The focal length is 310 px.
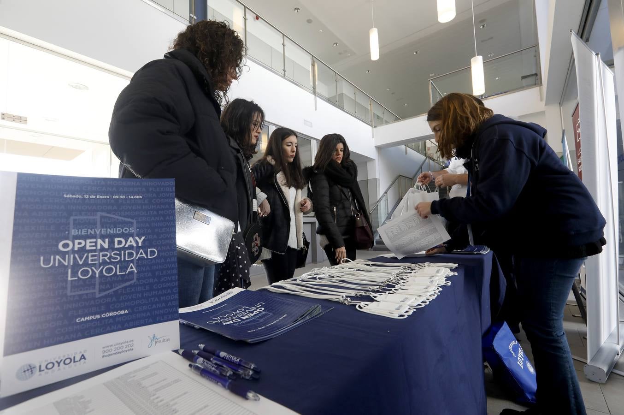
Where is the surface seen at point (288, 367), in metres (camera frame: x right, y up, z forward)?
(-0.03, -0.21, 0.41)

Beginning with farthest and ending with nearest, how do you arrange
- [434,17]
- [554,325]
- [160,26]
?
[434,17] > [160,26] > [554,325]

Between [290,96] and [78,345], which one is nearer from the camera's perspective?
[78,345]

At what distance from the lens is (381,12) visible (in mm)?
6863

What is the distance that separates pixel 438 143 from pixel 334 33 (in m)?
7.48

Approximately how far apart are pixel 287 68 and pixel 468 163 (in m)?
5.06

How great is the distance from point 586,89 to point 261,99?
414 cm

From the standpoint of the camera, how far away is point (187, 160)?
34.4 inches

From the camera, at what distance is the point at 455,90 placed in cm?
754

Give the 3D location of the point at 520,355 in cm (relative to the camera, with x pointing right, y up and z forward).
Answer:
(100, -71, 146)

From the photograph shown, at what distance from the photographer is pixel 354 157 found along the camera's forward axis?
8.08 metres

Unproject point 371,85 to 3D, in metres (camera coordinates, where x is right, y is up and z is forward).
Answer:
(2.10, 4.31, 10.82)

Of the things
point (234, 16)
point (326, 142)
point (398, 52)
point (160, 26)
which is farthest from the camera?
point (398, 52)

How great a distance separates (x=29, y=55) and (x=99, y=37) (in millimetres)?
627

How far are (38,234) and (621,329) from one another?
3172 mm

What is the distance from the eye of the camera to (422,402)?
0.50m

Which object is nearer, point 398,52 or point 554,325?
point 554,325

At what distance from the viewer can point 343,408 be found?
0.33 meters

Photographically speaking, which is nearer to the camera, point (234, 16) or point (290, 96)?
point (234, 16)

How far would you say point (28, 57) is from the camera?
2.95 meters

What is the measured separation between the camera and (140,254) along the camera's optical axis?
0.46m

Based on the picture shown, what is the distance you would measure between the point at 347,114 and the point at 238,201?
22.1 feet

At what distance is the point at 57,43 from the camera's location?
2.76 m
